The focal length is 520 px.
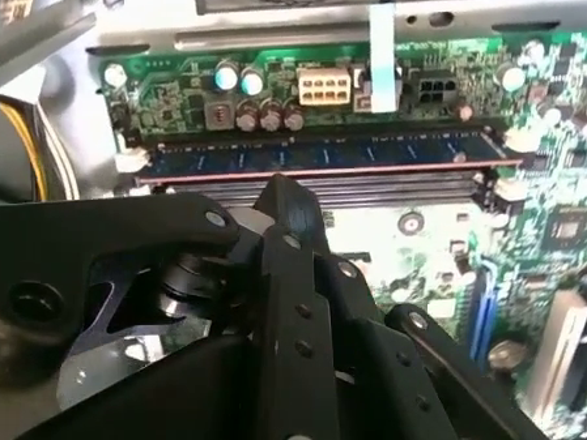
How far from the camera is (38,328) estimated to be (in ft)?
0.209

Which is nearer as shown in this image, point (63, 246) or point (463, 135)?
point (63, 246)

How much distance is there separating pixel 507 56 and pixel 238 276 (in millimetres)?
149

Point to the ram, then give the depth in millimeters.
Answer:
[323, 152], 192 millimeters

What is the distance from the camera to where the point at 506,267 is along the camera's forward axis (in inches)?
9.83

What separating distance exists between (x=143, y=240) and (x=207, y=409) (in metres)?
0.033

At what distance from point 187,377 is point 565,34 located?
0.628 feet

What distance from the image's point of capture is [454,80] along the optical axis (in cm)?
19.0

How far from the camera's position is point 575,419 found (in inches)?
12.22

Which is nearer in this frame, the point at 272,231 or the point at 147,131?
the point at 272,231

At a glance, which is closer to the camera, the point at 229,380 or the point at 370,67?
the point at 229,380

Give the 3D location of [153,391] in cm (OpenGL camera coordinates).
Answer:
(-1.9, -2.3, -7.0)

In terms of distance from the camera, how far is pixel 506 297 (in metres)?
0.260

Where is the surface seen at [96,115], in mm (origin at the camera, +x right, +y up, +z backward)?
(-83, 44, -213)

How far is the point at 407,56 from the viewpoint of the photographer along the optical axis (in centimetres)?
19.6

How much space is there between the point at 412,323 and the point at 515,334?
7.31 inches

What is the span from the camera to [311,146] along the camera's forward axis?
0.196 metres

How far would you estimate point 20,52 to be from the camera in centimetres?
13.2
